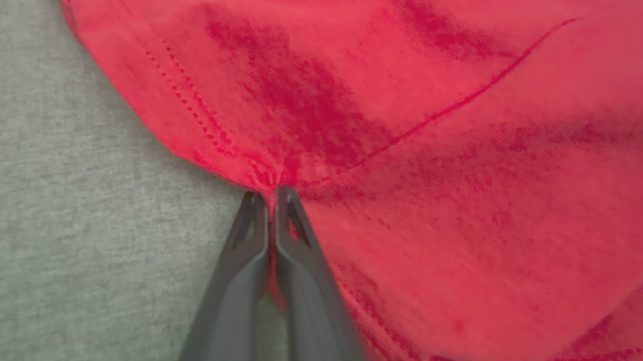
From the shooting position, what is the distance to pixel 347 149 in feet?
0.351

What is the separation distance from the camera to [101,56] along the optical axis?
0.099 meters

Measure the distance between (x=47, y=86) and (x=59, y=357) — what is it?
0.082 m

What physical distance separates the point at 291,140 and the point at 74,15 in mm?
87

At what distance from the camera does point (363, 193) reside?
0.107m

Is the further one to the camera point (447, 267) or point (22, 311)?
point (447, 267)

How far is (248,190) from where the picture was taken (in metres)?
0.099

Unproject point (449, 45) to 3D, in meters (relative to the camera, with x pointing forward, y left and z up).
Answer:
(0.128, -0.046, 0.049)

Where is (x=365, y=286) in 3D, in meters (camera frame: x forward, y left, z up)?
(0.094, -0.012, -0.028)

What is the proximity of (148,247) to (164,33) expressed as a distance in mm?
69

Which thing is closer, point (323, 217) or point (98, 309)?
point (98, 309)

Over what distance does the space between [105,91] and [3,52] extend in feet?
0.132

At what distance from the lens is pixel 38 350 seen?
0.071 metres

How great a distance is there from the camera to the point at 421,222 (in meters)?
0.109

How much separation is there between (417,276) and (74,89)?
12.0 centimetres

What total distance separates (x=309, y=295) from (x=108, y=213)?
0.060 metres

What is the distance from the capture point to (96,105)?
0.100 metres

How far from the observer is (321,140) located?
10.7cm

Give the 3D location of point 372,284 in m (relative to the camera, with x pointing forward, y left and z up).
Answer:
(0.095, -0.013, -0.028)

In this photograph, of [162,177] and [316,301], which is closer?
[316,301]

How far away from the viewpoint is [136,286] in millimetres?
82
